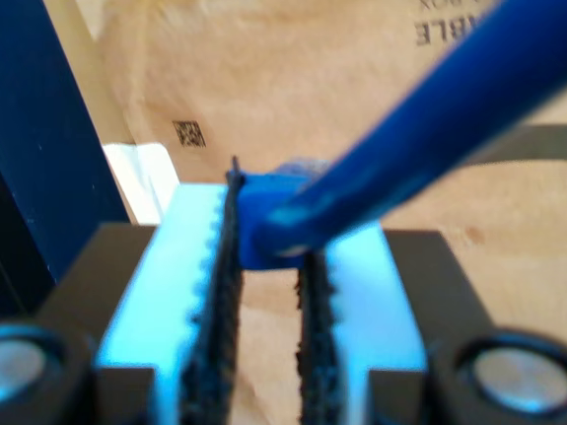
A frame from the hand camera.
Q1. What is the distance between the camera and the brown paper mailer at x=290, y=79 (cm)?
A1. 33.0 cm

Q2. Is the surface at x=297, y=0 in front of the surface at x=537, y=287, as seen from the camera?
A2. yes

Q3. Where along the depth axis is the surface at x=202, y=8, counting from the camera (cm)?
A3. 31.2 cm

